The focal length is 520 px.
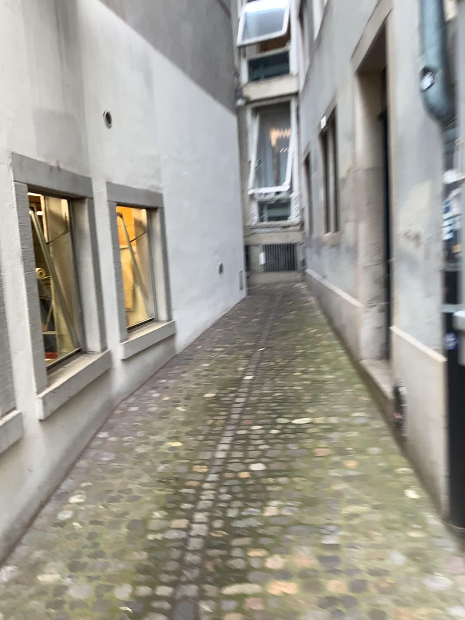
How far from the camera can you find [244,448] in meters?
3.34

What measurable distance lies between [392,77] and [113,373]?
9.37 ft

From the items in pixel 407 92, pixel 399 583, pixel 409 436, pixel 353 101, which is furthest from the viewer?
pixel 353 101

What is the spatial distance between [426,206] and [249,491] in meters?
1.76

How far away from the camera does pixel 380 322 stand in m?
3.70

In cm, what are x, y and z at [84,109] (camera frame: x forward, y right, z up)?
(381, -108, 143)

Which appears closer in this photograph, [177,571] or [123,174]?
[177,571]

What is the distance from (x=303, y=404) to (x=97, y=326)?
5.58ft

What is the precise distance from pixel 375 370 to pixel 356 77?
90.9 inches

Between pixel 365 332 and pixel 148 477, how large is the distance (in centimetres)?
201

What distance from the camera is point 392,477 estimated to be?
9.41ft

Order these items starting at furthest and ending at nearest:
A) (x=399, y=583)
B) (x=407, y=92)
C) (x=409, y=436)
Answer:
(x=409, y=436)
(x=407, y=92)
(x=399, y=583)

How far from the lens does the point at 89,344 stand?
3.99 m

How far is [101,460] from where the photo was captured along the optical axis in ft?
10.8

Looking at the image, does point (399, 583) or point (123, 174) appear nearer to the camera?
point (399, 583)

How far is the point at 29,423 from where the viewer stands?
8.82ft

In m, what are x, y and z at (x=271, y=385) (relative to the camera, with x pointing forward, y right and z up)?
(4.43, 0.34, -0.70)

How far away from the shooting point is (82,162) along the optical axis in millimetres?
3721

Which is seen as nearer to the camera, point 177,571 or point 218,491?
point 177,571

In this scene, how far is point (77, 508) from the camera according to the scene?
2781 millimetres

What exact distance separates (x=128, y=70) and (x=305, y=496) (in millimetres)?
3957

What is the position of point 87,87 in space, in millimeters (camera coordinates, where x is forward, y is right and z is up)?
(3873, -1082, 1620)

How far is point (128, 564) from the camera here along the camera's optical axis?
7.71 ft
